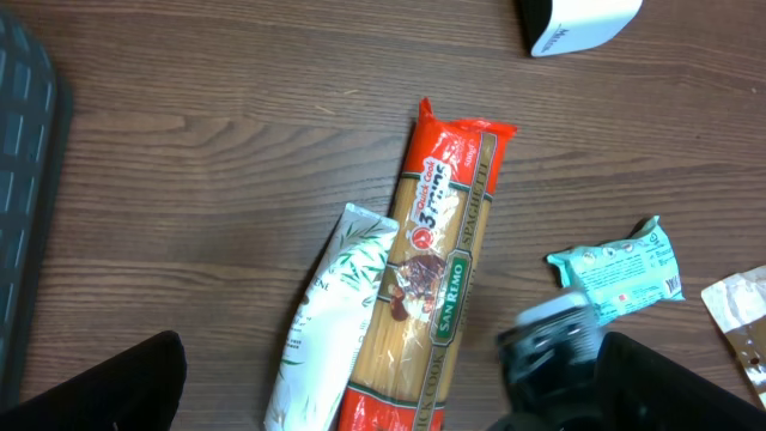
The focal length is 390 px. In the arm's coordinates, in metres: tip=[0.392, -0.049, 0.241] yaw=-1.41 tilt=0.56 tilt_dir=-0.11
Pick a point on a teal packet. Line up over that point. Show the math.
Teal packet: at (624, 271)
Going straight down, the gripper lands at: (338, 282)
Offset right in the image ≈ 0.258 m
Offset up in the image ≈ 0.007 m
Image right, in the arm's axes = (cos(yaw), sin(yaw)) = (cos(-1.41), sin(-1.41)) = (0.160, -0.987)
Image up, in the arm's axes = (-sin(yaw), cos(yaw)) = (0.987, 0.160)
Move = offset right · image right + offset up · image up = 0.258 · (0.160, -0.987) + 0.007 · (0.987, 0.160) = (0.048, -0.254) m
New position = tip + move = (0.392, -0.049) + (0.048, -0.254) = (0.440, -0.303) m
Length of the move = √(0.048² + (-0.254)²) = 0.258 m
Lined up already (within 0.02 m)? 0.258 ≥ 0.02, so no
